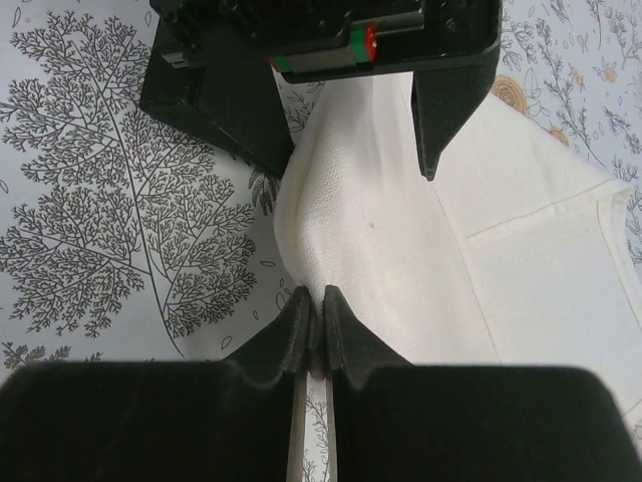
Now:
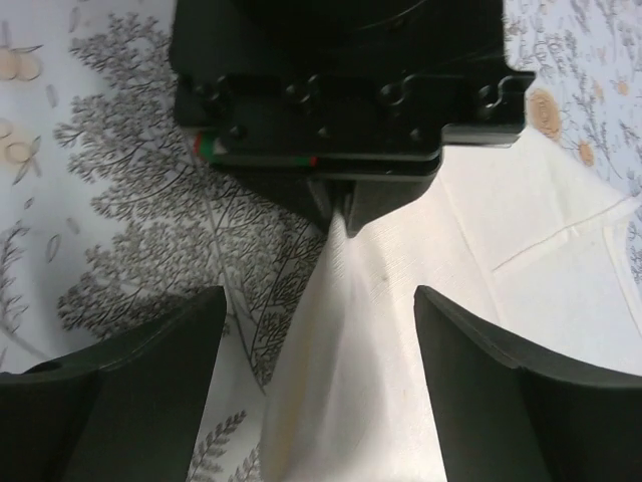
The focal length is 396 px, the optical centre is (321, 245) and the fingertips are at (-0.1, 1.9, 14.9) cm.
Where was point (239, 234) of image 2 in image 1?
[158, 201]
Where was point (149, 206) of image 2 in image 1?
[74, 173]
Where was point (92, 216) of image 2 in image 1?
[21, 179]
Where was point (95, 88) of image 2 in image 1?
[31, 74]
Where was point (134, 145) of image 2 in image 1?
[64, 121]
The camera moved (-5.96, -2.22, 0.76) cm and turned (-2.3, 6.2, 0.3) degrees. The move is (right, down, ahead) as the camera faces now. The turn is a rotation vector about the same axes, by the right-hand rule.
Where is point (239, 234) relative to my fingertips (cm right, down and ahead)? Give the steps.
Match in image 1: (158, 201)
Lens distortion: small
Without the rotation = (158, 201) rotated by (2.3, -6.2, -0.3) degrees = (104, 183)
Parallax in x = 104 - 239 = -135 px
Pixels from centre = 104 - 321 = -217 px
Depth = (focal length * move right - pixels from centre * move ahead) / parallax = (396 * (-5.96) - (-217) * 0.76) / (-135) = (-2360.16 - (-164.92)) / (-135) = -2195.24 / (-135) = 16.3 cm
Right of the camera = (x - centre x) * depth / focal length = (239 - 321) * 16.3 / 396 = -3.4 cm
Down from the camera = (y - centre y) * depth / focal length = (234 - 245) * 16.3 / 396 = -0.5 cm
From the fingertips = (right, down, depth) - fingertips = (-3.4, -0.5, 16.3) - (-0.1, 1.9, 14.9) = (-3.3, -2.4, 1.4) cm
If I closed now, would that point be between the fingertips? no
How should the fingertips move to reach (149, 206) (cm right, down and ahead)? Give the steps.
Match in image 1: (74, 173)
Lens distortion: small
Without the rotation = (74, 173) rotated by (2.3, -6.2, -0.3) degrees = (7, 152)
Parallax in x = 7 - 149 = -142 px
Pixels from centre = 7 - 321 = -314 px
Depth = (focal length * move right - pixels from centre * move ahead) / parallax = (396 * (-5.96) - (-314) * 0.76) / (-142) = (-2360.16 - (-238.64)) / (-142) = -2121.52 / (-142) = 14.9 cm
Right of the camera = (x - centre x) * depth / focal length = (149 - 321) * 14.9 / 396 = -6.5 cm
Down from the camera = (y - centre y) * depth / focal length = (206 - 245) * 14.9 / 396 = -1.5 cm
From the fingertips = (right, down, depth) - fingertips = (-6.5, -1.5, 14.9) - (-0.1, 1.9, 14.9) = (-6.4, -3.4, 0.0) cm
If I closed now, would that point be between the fingertips? no
